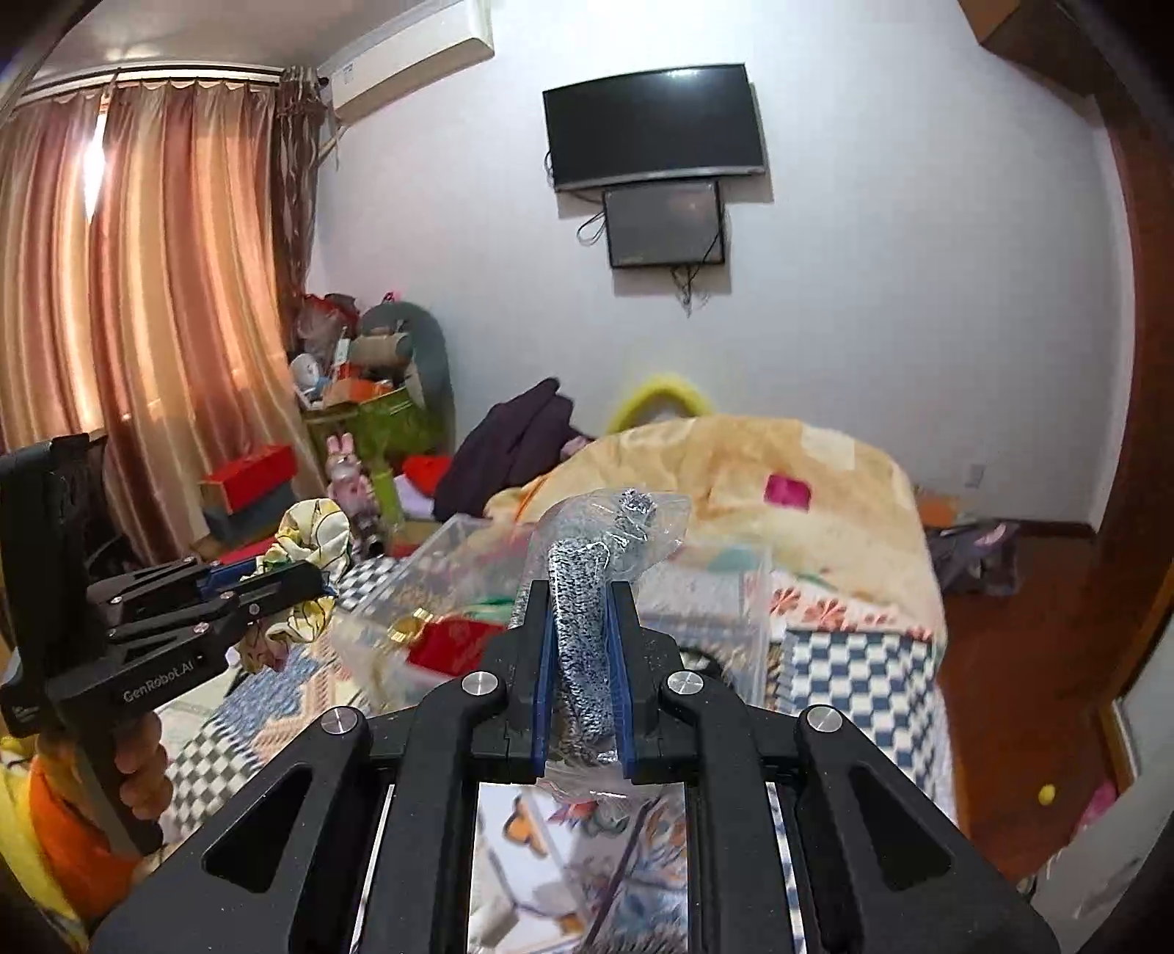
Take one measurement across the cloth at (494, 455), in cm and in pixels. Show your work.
Real span: about 39.6 cm
Edge pixels: (435, 494), (572, 405)
Apparent span = sqrt((572 - 435)^2 + (494 - 405)^2) = 163 px
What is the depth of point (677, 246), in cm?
129.7
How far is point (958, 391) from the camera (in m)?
1.167
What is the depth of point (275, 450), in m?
1.081
